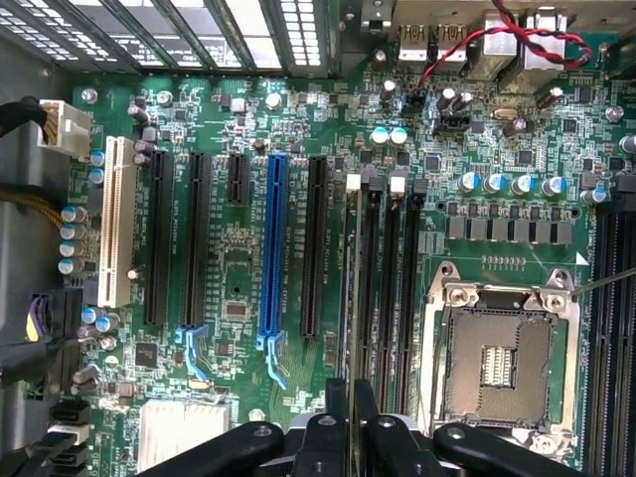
The side of the image the white latch must move toward to reach the CPU socket is the right.
Vertical direction of the white latch from the ram in the frame: up
The ram, compared to the CPU socket, appears on the left side in the image.
The CPU socket is the target; the vertical direction the white latch needs to travel in the image is down.
